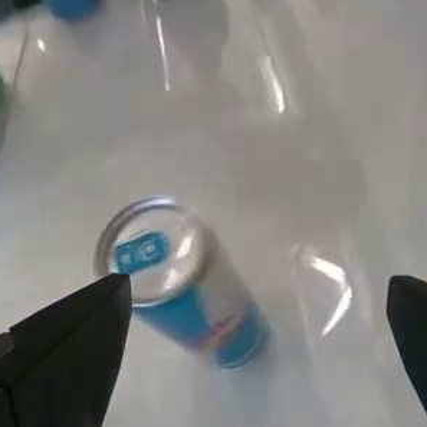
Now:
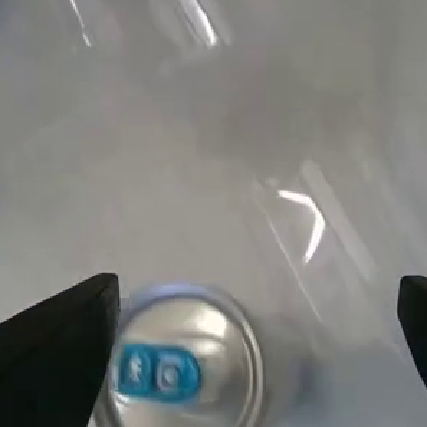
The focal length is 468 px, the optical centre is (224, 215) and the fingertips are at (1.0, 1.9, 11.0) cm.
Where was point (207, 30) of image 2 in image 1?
[278, 98]
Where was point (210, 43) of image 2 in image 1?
[278, 110]
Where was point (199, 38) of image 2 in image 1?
[268, 102]
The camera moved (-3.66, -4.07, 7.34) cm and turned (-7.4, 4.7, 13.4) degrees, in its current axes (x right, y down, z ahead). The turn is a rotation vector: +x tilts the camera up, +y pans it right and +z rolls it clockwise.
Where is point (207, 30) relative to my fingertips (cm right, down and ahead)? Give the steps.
In image 1: (278, 98)
Lens distortion: small
Without the rotation = (278, 98) rotated by (7.4, -4.7, -13.4) degrees = (204, 27)
Disparity in x = 204 - 207 = -3 px, too small to triangulate
Depth ≈ 32.6 cm
Right of the camera = (x - centre x) × depth / focal length = (207 - 224) × 32.6 / 468 = -1.2 cm
Down from the camera = (y - centre y) × depth / focal length = (30 - 215) × 32.6 / 468 = -12.9 cm
From the fingertips = (right, down, depth) - fingertips = (-1.2, -12.9, 32.6) - (1.0, 1.9, 11.0) = (-2.2, -14.8, 21.6) cm
Between the fingers? no
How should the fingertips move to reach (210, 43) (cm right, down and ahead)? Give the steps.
In image 1: (278, 110)
Lens distortion: small
Without the rotation = (278, 110) rotated by (7.4, -4.7, -13.4) degrees = (207, 40)
Disparity in x = 207 - 210 = -3 px, too small to triangulate
Depth ≈ 32.2 cm
Right of the camera = (x - centre x) × depth / focal length = (210 - 224) × 32.2 / 468 = -1.0 cm
Down from the camera = (y - centre y) × depth / focal length = (43 - 215) × 32.2 / 468 = -11.8 cm
From the fingertips = (right, down, depth) - fingertips = (-1.0, -11.8, 32.2) - (1.0, 1.9, 11.0) = (-2.0, -13.7, 21.2) cm
Between the fingers? no
